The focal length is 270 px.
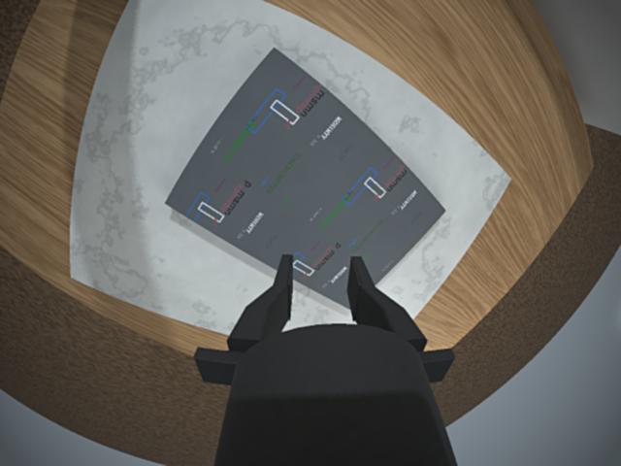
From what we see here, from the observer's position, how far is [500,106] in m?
0.240

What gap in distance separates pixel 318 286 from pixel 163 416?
2429 mm

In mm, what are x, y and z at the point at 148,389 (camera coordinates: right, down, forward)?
(-1177, 1142, 1507)

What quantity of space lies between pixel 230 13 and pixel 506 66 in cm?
29.8

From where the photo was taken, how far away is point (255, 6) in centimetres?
16.6

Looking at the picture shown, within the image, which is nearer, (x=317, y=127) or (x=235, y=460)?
(x=235, y=460)

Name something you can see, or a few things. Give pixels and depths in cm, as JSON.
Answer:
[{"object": "book", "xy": [304, 183], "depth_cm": 23.8}]

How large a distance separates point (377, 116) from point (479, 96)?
0.131 meters

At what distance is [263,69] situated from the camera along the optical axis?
186mm

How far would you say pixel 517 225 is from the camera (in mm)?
333

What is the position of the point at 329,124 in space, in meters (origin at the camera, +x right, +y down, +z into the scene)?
(0.016, -0.091, 0.217)

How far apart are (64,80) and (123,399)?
2429mm

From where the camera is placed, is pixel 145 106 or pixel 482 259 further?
pixel 482 259

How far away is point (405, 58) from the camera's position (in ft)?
0.677

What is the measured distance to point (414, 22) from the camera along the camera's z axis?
0.620ft

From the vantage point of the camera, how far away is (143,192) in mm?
223

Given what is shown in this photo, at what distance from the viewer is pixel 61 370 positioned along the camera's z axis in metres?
1.325

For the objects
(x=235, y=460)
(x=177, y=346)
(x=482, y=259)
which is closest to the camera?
(x=235, y=460)
